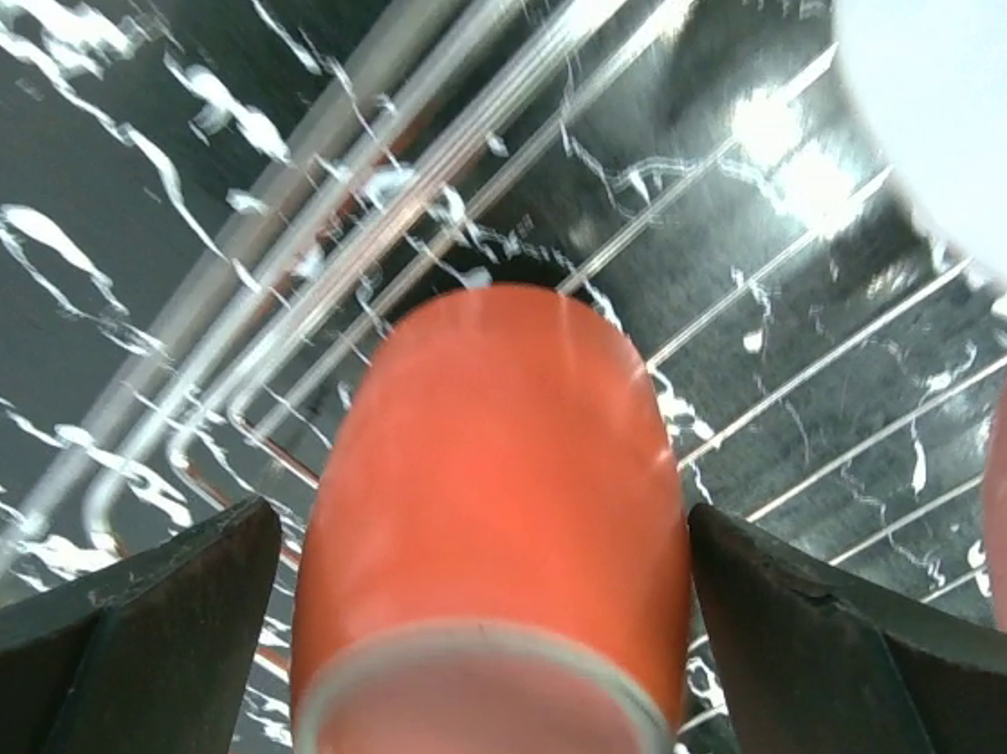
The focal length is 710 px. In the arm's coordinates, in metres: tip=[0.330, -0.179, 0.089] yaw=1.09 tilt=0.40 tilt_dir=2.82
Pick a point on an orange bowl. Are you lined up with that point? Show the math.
Orange bowl: at (489, 625)
Where the gripper would land: (486, 514)
Error right in the image ≈ 0.004 m
Error up in the image ≈ 0.021 m (as if seen from straight overhead; perspective puts the point's pixel below the landing spot)
Image right, in the arm's axes = (cos(yaw), sin(yaw)) = (cos(1.09), sin(1.09)) = (0.462, 0.887)
Image up, in the arm's axes = (-sin(yaw), cos(yaw)) = (-0.887, 0.462)
Move = error right × image right + error up × image up = 0.004 × (0.462, 0.887) + 0.021 × (-0.887, 0.462) = (-0.017, 0.013) m
New position = tip + move = (0.330, -0.179) + (-0.017, 0.013) = (0.313, -0.166) m
Distance to move = √((-0.017)² + 0.013²) = 0.021 m
Lined up (within 0.02 m)? 0.021 ≥ 0.02, so no
